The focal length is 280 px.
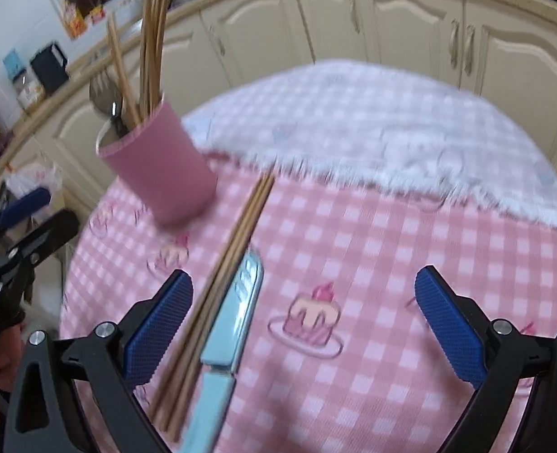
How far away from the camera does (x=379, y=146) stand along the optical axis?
242 mm

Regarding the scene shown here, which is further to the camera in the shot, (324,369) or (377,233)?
(377,233)

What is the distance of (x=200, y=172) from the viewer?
0.26m

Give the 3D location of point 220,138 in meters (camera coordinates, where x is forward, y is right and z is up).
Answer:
(0.327, -0.073, 0.106)

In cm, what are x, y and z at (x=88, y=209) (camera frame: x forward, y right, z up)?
(117.3, -96.3, 5.1)

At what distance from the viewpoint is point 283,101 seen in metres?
0.33

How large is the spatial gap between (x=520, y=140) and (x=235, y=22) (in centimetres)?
112.1

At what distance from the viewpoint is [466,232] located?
177 millimetres

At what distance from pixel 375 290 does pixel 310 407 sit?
9.4cm

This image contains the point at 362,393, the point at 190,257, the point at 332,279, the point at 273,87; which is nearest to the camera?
the point at 362,393

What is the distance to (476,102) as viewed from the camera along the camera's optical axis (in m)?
0.23

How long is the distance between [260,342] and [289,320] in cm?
2.7

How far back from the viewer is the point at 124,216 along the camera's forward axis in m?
0.31

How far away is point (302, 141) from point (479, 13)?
1.849ft

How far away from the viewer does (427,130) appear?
0.766 feet

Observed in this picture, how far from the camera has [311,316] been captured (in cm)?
18.9

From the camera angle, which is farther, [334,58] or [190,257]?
[334,58]

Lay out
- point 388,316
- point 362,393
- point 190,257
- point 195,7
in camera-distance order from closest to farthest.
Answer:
point 362,393
point 388,316
point 190,257
point 195,7

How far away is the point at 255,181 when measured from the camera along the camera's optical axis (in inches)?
10.75

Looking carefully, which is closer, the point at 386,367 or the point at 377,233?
the point at 386,367

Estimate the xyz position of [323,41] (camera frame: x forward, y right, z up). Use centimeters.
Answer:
(101.7, 18.3, 80.3)

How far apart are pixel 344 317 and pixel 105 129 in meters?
0.27

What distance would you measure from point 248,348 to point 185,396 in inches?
2.67
